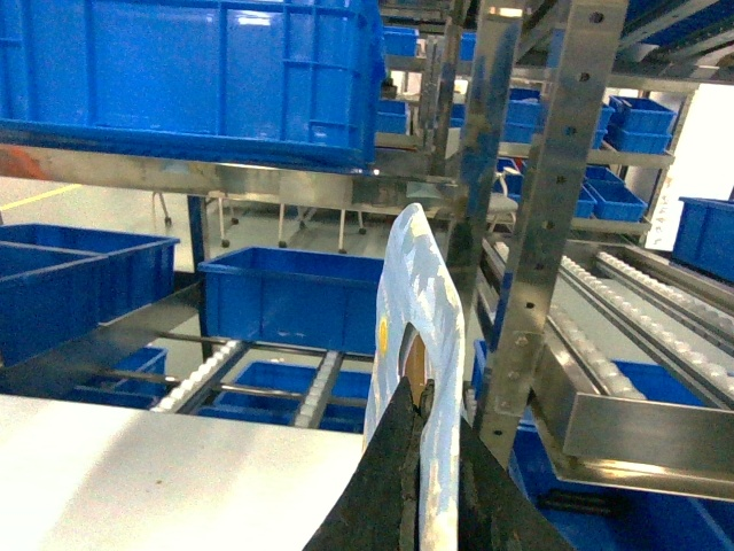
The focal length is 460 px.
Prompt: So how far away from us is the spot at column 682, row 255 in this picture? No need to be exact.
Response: Roughly 121 cm from the viewpoint.

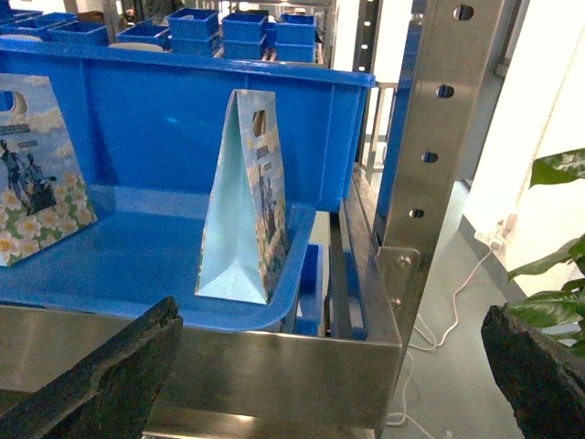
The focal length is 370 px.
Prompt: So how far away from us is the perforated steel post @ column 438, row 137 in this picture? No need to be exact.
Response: Roughly 28 cm from the viewpoint.

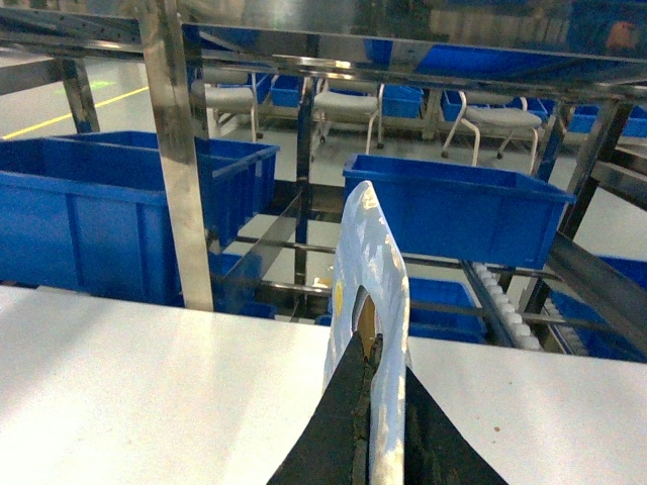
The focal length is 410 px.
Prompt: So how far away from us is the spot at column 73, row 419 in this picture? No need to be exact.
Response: Roughly 37 cm from the viewpoint.

